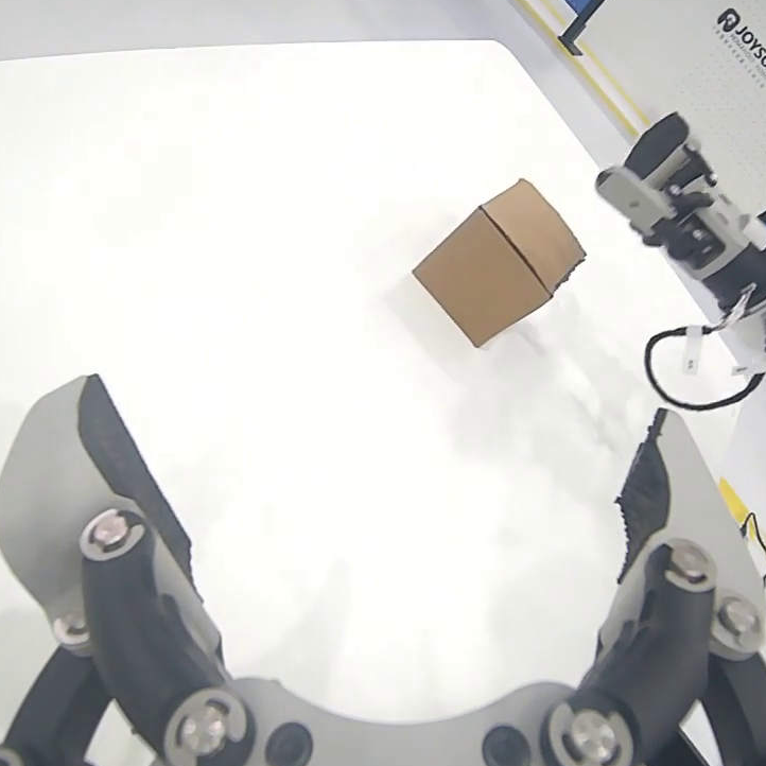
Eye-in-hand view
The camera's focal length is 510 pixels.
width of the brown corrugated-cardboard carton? About 114 mm.
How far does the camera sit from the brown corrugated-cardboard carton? About 364 mm.
